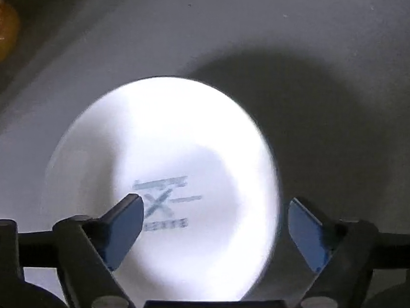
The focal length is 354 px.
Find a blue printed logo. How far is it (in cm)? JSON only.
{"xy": [158, 202], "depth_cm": 23.4}
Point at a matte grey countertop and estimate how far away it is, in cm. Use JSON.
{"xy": [374, 68], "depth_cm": 22.2}
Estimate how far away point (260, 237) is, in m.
0.184
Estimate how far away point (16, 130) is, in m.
0.313
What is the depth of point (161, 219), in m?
0.230
